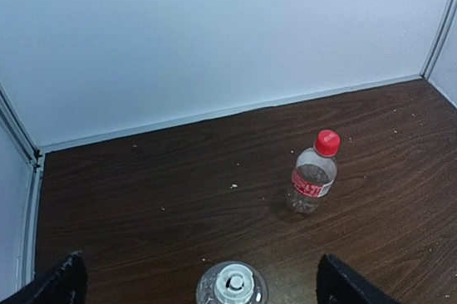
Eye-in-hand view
> How far are you from the red cap at (328, 140)? Measure from the fingertips.
Options: 28.2 cm | 13.5 cm
28.2 cm
> What is the two-direction offset between the gripper axis and the white cap at (234, 282)?
Options: left: 2.6 cm and up: 10.2 cm | right: 2.6 cm and up: 10.2 cm | left: 2.6 cm and down: 10.2 cm | right: 2.6 cm and down: 10.2 cm
right: 2.6 cm and down: 10.2 cm
> Along the gripper's pointing direction, would the small bottle at (313, 176) lie beyond a 40 cm advance?
Options: No | Yes
No
